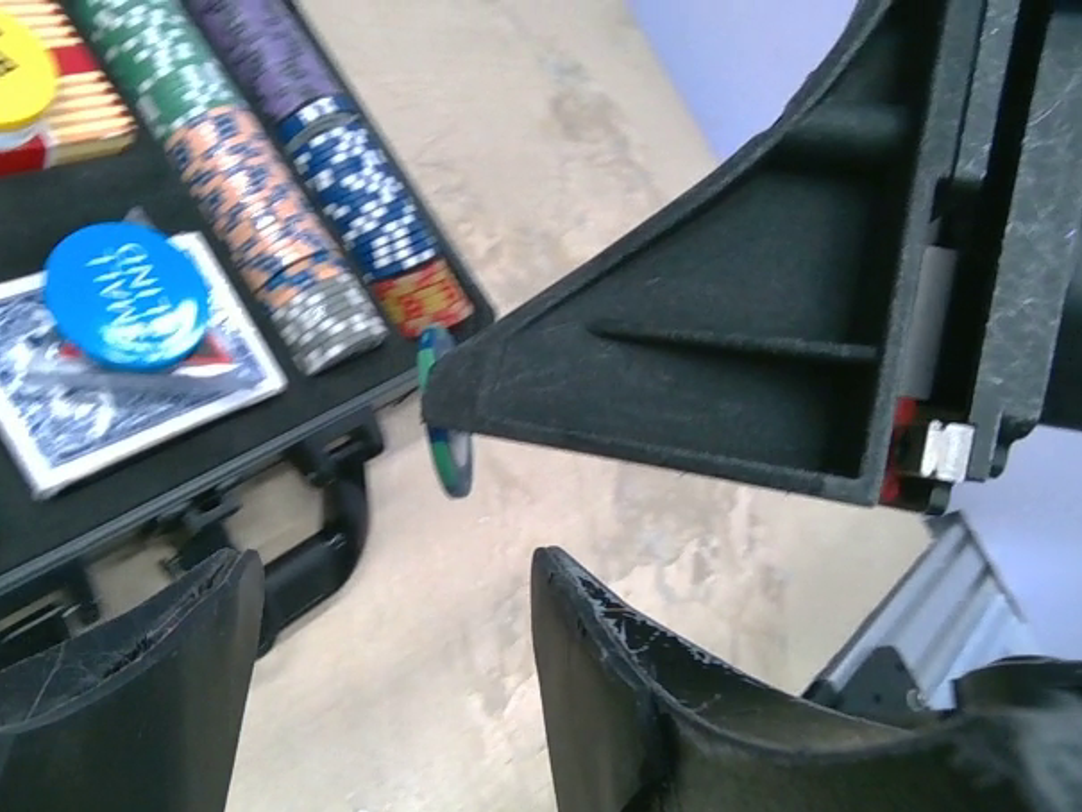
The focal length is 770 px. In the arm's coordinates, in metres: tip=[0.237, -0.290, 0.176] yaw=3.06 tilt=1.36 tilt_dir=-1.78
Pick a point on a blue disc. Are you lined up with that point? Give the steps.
Blue disc: at (124, 287)
Going straight down, the gripper lands at: (170, 695)
Error right in the picture ≈ -0.052 m
Error up in the picture ≈ 0.104 m
Picture right, in the arm's axes = (cos(yaw), sin(yaw)) = (cos(3.06), sin(3.06)) = (-0.997, 0.082)
Picture up, in the arm's axes = (-sin(yaw), cos(yaw)) = (-0.082, -0.997)
Move = error right × picture right + error up × picture up = -0.052 × (-0.997, 0.082) + 0.104 × (-0.082, -0.997) = (0.043, -0.108) m
Target = tip + move = (0.237, -0.290) + (0.043, -0.108) = (0.280, -0.398) m
Distance to move = √(0.043² + (-0.108)²) = 0.116 m
Lined up (within 0.02 m)? 0.116 ≥ 0.02, so no
